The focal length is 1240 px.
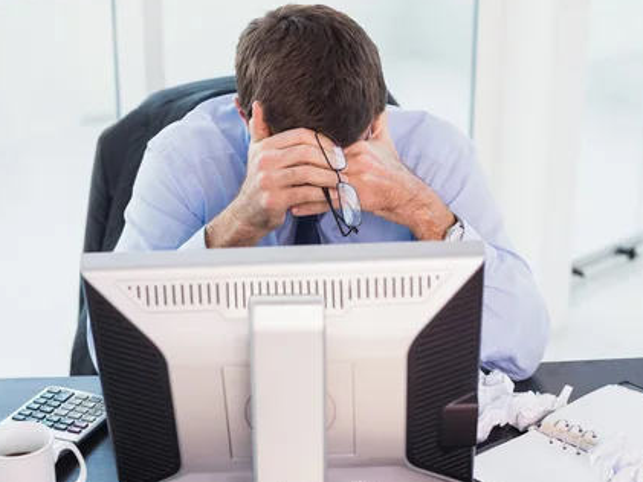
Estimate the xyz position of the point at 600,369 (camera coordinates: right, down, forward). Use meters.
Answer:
(0.41, 0.19, 1.81)

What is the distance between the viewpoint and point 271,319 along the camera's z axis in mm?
1255

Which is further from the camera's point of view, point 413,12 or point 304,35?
point 413,12

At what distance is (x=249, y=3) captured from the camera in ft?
9.93

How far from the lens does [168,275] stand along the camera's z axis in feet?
4.18

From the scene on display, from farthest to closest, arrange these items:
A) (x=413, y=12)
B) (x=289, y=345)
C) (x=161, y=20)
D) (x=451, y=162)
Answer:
(x=413, y=12) > (x=161, y=20) > (x=451, y=162) > (x=289, y=345)

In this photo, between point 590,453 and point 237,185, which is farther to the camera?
point 237,185

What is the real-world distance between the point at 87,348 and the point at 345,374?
2.71ft

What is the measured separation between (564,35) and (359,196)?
185cm

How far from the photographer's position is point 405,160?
1.98m

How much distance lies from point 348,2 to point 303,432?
217 cm

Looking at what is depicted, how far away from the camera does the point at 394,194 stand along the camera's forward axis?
168 cm

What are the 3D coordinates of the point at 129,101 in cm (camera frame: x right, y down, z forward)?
(-44, -32, 287)

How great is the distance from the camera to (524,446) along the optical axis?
1.57m

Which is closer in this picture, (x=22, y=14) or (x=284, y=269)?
(x=284, y=269)

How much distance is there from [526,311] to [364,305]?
1.89 ft

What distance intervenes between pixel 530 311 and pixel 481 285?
53cm

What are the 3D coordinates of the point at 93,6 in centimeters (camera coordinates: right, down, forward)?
(-53, -55, 292)

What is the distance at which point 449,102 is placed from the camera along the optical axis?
360 cm

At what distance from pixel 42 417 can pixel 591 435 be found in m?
0.72

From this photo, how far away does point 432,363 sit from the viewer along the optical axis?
1.32 meters

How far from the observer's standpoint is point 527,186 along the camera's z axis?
3.49 meters

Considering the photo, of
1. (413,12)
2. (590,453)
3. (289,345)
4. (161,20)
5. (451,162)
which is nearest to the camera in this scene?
(289,345)
